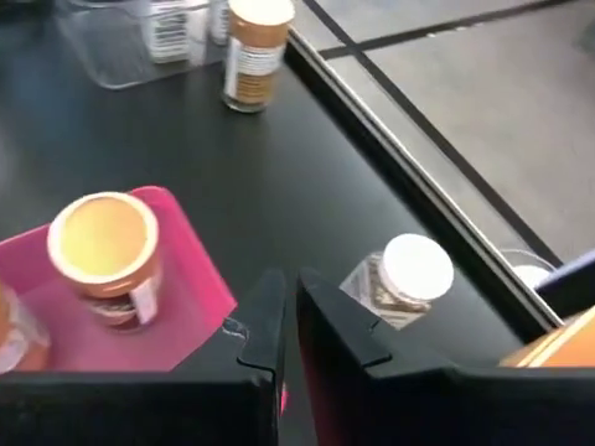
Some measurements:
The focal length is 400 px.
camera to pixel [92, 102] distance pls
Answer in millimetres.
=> 408
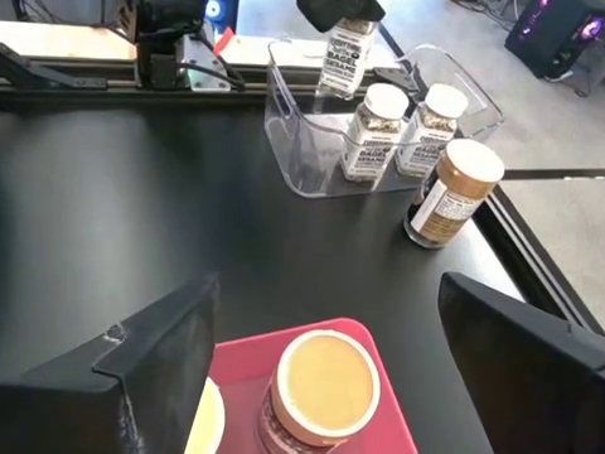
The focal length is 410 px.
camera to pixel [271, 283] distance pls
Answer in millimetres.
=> 389
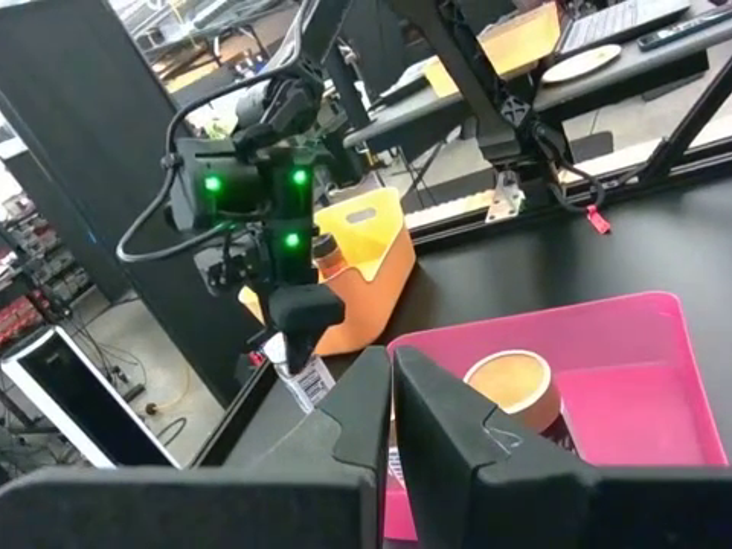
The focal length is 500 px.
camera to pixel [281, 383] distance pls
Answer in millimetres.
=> 677
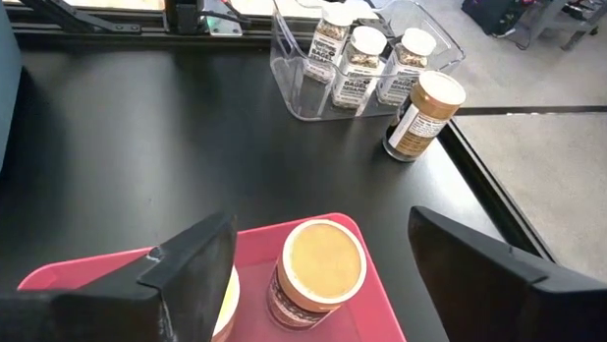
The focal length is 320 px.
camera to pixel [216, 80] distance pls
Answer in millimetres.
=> 465
